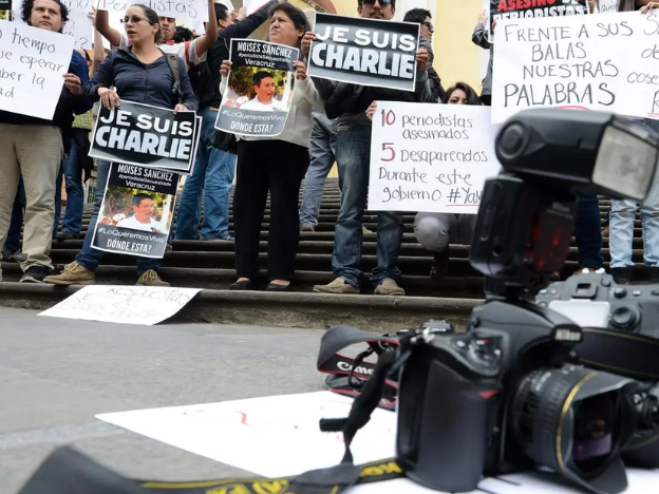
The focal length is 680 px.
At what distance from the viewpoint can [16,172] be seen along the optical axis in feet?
15.7

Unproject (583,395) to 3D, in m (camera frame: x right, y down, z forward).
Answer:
(0.38, 0.22, 0.97)

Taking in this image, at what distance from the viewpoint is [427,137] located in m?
4.05

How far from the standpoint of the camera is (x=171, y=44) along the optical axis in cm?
634

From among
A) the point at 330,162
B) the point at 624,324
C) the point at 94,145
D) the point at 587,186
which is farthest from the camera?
the point at 330,162

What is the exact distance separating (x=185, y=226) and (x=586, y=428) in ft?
16.8

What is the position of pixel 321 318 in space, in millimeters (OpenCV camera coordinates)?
(-36, 392, 3754)

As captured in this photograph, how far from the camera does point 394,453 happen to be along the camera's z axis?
1.30 metres

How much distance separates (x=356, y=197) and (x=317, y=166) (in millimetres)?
1461

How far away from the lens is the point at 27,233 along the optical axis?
4.72 meters

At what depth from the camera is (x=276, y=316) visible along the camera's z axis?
388cm

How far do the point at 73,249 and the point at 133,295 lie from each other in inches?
85.0

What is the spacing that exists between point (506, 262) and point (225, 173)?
4.98 metres

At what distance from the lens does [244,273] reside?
4.31 meters

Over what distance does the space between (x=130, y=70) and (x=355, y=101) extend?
155 centimetres

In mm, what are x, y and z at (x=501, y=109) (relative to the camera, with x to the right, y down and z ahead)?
(1005, -809, 3859)

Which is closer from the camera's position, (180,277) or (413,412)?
(413,412)

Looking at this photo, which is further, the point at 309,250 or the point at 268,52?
the point at 309,250

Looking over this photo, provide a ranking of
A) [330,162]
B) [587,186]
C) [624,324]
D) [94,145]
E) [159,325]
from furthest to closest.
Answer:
1. [330,162]
2. [94,145]
3. [159,325]
4. [624,324]
5. [587,186]

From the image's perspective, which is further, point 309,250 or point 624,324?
point 309,250

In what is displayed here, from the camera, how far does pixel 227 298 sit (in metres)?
3.99

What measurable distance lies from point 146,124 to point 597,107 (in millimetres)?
2814

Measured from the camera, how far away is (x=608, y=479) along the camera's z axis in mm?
1067
